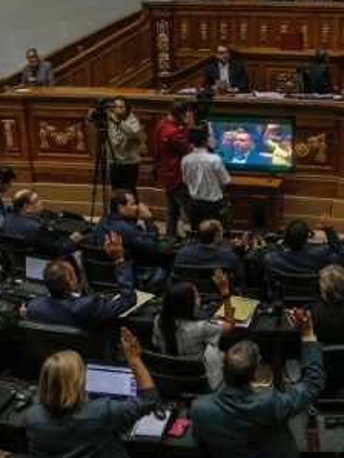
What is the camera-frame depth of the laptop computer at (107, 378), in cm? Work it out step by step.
Edge pixels: (85, 379), (135, 382)
True size across the view ~ 23.8 cm
Size in pixels = sqrt((135 - 85)**2 + (382 - 379)**2) = 50 px
Focal length ~ 680 px
Distance from the camera = focal length * true size / size in pixels = 680 * 23.8 / 50 = 323.7 cm
